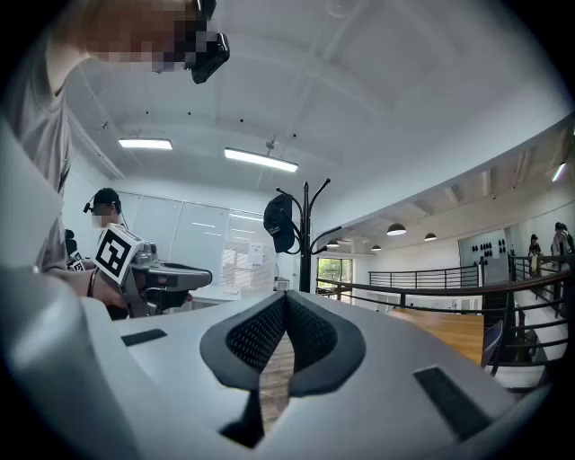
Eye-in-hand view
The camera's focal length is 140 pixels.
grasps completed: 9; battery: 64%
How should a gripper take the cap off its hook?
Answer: Grip the fabric gently and lift it up off the hook.
What is the depth value of pixel (256,129) in meters? Round it. Format: JSON
Answer: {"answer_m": 2.3}
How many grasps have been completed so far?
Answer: 9 grasps have been completed.
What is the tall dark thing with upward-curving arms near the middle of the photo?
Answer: It is a coat stand.
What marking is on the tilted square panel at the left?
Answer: It has a blocky black and white pattern, like a fiducial marker.
State how much farther from the camera pixel (199,198) is than pixel (362,175). Use meters. Round it. Format: JSON
Answer: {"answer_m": 0.5}
